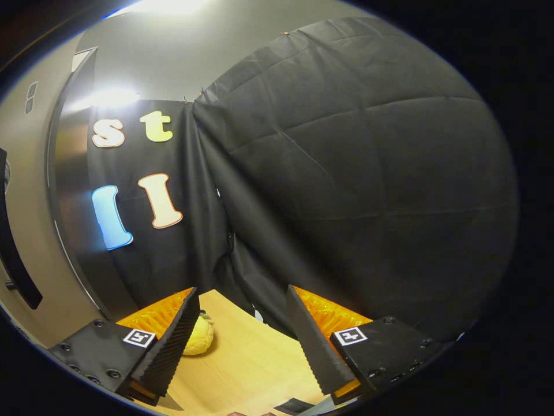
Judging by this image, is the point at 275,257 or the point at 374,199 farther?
the point at 275,257

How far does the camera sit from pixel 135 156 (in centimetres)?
68.4

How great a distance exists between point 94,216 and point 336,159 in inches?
28.63

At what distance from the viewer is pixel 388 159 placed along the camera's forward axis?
415 mm

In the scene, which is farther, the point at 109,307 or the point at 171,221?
the point at 171,221

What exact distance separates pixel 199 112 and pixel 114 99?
0.63 metres

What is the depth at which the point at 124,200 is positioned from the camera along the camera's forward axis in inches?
23.19

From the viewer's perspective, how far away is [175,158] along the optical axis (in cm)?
89.9

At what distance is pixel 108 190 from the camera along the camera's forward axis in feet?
1.60

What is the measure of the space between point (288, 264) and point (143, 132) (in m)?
1.10

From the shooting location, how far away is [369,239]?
0.50m

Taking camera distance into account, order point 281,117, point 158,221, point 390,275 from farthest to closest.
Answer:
point 158,221
point 281,117
point 390,275

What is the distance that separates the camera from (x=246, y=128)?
0.73 meters

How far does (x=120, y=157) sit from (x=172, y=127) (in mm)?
467

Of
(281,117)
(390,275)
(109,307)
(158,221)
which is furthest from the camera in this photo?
(158,221)

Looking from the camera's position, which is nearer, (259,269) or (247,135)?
(247,135)

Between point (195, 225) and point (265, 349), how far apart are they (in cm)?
74.1

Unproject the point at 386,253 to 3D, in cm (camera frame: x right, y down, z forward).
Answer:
(33.9, 14.7, 46.6)

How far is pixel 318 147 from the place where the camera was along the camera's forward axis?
1.761 feet

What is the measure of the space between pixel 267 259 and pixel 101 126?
1.15 m

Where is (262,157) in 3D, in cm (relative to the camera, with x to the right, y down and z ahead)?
(-5.2, -22.4, 69.0)

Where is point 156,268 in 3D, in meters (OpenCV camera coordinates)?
(-0.520, 0.306, 0.634)

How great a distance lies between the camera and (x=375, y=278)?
0.49 metres
